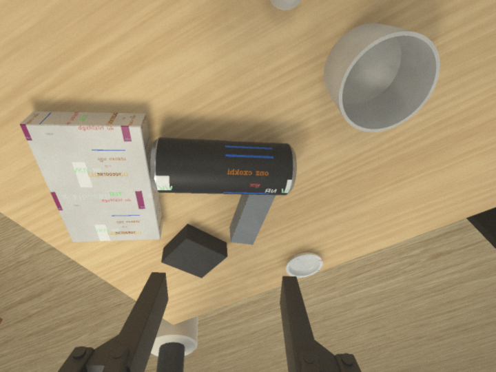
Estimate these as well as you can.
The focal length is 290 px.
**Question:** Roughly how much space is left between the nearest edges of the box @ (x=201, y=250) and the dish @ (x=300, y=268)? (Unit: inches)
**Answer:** 3.9

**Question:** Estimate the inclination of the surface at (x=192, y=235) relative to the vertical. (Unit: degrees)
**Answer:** 0

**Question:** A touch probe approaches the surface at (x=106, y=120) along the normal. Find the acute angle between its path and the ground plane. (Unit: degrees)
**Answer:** 0

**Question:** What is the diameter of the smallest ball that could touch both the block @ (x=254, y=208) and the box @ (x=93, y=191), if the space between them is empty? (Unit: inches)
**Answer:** 3.3

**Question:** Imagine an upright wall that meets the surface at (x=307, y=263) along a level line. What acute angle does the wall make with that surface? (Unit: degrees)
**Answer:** 90

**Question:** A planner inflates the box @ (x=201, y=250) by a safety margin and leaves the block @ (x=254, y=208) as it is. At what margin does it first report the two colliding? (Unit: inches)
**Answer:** 1.0

